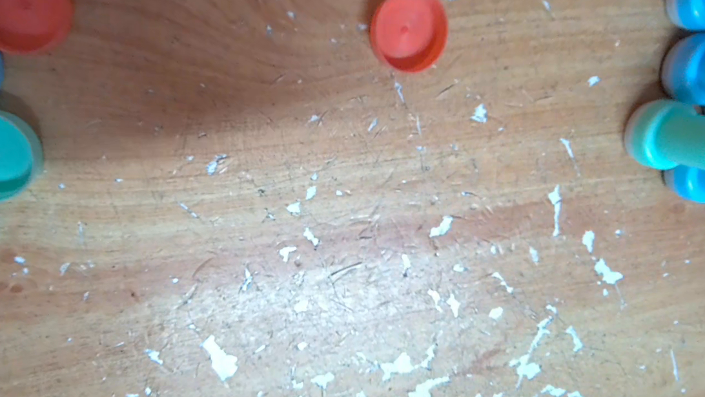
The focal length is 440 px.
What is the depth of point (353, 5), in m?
0.150
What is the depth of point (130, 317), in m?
0.161
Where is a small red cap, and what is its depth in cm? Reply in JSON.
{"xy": [411, 21], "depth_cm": 15.2}
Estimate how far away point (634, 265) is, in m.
0.203
